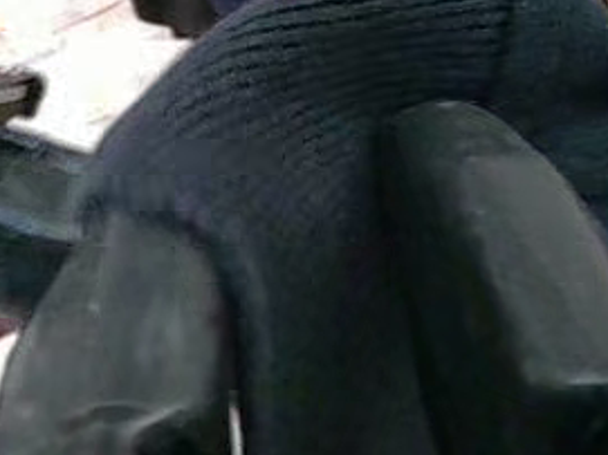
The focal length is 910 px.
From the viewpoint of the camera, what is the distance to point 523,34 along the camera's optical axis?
96 mm

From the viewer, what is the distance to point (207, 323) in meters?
0.066

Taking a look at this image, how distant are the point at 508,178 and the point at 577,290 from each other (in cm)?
1.8

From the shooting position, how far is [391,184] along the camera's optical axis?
8.9 cm

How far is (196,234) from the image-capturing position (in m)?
0.074

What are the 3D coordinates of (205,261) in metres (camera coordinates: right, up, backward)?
(-0.008, -0.003, -0.072)

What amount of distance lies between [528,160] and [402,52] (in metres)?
0.017

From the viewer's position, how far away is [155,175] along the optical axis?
0.076 meters

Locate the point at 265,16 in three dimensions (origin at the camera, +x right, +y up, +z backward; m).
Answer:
(-0.004, 0.021, -0.087)

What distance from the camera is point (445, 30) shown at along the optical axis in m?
0.093

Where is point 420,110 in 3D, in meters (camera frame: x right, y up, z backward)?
(0.012, 0.012, -0.093)

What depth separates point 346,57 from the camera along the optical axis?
8.9 cm

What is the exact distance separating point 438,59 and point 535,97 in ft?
0.044

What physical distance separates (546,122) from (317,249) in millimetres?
35

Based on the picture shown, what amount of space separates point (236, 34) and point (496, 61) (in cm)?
2.9

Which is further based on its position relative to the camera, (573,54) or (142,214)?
(573,54)

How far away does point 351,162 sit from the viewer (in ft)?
0.290

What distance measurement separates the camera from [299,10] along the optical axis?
0.288ft
